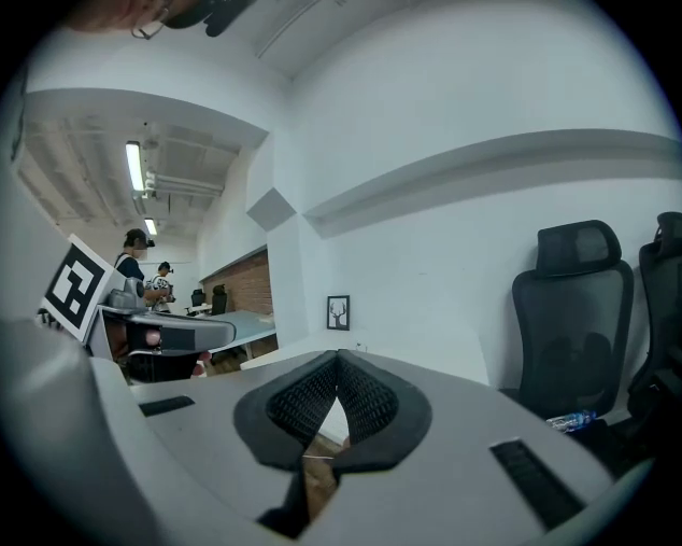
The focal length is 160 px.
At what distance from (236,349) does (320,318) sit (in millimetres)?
2162

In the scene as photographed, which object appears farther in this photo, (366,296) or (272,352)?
(366,296)

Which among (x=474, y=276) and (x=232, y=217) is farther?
(x=232, y=217)

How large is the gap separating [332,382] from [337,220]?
0.915m

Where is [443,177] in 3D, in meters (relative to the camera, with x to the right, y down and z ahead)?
(0.438, -0.409, 0.566)

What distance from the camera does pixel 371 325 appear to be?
82.6 cm

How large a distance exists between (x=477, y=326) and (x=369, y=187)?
75.4 cm

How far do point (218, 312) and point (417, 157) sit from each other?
9.355 feet

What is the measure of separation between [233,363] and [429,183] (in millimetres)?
2774

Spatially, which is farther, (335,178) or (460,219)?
(335,178)

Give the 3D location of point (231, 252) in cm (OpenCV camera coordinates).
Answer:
(-136.2, -25.3, 180.4)

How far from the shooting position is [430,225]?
2.054 ft

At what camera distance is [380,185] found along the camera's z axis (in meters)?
0.671

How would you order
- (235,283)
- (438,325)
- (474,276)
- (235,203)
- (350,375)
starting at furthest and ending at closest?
1. (235,283)
2. (235,203)
3. (438,325)
4. (474,276)
5. (350,375)

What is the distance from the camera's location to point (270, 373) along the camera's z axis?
0.069 meters

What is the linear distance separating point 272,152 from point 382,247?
33.25 inches

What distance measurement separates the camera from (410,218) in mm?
676

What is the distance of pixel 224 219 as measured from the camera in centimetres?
204.5

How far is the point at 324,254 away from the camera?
99.6cm

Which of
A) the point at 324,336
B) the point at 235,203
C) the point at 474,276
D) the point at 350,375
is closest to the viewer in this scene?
the point at 350,375

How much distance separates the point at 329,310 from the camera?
0.953m

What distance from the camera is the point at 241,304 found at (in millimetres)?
1998

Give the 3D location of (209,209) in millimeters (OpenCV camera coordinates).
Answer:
(-2872, -1376, 2843)
